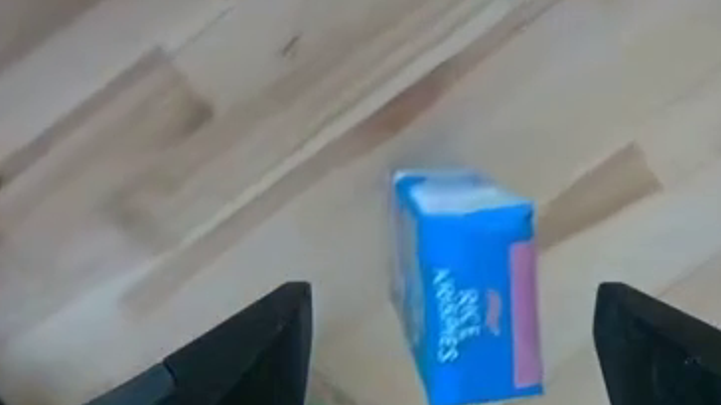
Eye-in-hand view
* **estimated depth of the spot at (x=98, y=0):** 0.319 metres
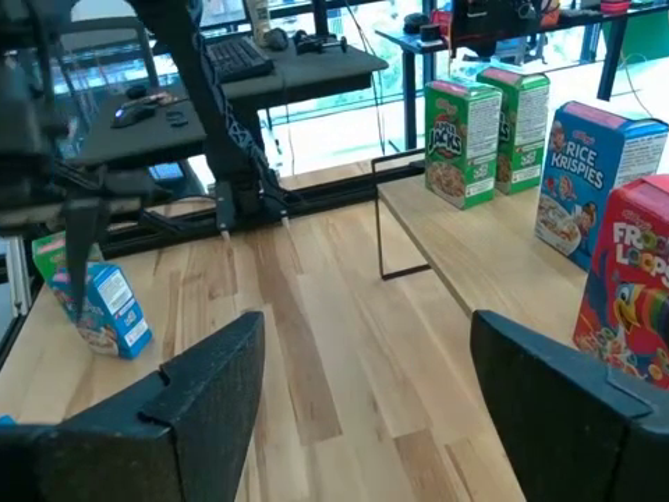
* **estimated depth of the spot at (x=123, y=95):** 1.449 metres
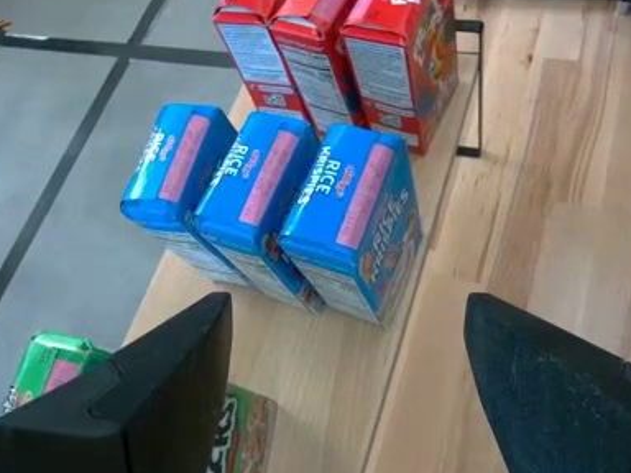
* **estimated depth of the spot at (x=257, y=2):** 0.326 metres
